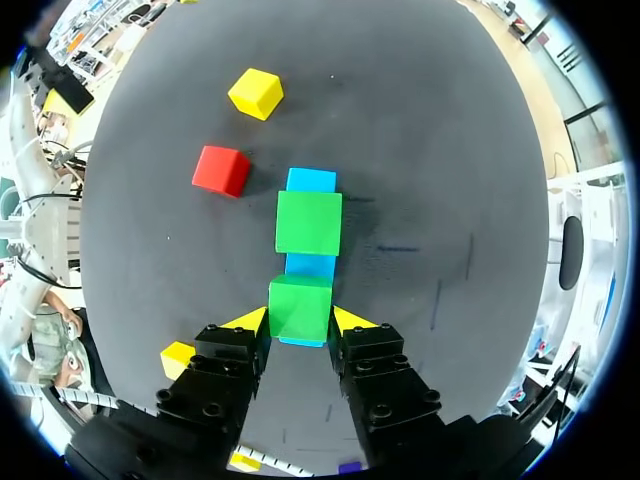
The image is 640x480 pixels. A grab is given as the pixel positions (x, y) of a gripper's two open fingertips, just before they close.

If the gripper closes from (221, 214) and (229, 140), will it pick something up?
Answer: Yes

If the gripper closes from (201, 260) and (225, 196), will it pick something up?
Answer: No

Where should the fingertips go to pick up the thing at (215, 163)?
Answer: [[190, 203], [270, 146]]

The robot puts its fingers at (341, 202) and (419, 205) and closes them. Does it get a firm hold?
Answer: No

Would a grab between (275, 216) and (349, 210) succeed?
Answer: Yes

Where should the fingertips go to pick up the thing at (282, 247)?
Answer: [[269, 222], [355, 227]]

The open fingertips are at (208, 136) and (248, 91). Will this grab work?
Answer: No

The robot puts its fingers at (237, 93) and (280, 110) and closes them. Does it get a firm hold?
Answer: Yes

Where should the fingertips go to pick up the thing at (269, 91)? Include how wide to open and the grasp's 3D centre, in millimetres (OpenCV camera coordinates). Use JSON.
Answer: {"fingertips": [[228, 103], [291, 102]], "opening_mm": 57, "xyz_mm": [-41, -111, 151]}

